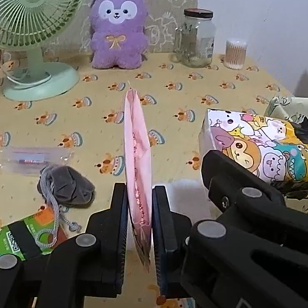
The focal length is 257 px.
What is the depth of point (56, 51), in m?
0.67
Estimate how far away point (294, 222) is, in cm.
5.9
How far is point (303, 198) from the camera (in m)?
0.12
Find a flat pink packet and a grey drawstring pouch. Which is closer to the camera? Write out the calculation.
Flat pink packet: pixel (136, 151), depth: about 10.9 cm
Grey drawstring pouch: pixel (65, 186), depth: about 23.5 cm
Comparison: 10.9 < 23.5
Closer: flat pink packet
